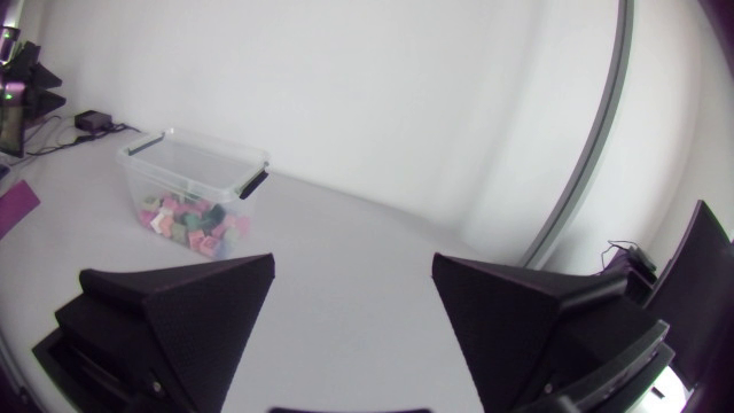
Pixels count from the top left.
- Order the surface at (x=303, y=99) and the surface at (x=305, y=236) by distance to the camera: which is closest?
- the surface at (x=305, y=236)
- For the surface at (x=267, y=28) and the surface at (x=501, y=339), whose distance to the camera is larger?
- the surface at (x=267, y=28)
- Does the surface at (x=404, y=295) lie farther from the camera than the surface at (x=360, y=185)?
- no
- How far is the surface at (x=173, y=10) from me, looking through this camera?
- about 0.575 m
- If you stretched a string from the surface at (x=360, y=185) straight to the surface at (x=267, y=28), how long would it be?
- about 0.566 m
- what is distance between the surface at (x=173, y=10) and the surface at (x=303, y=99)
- about 0.631 m
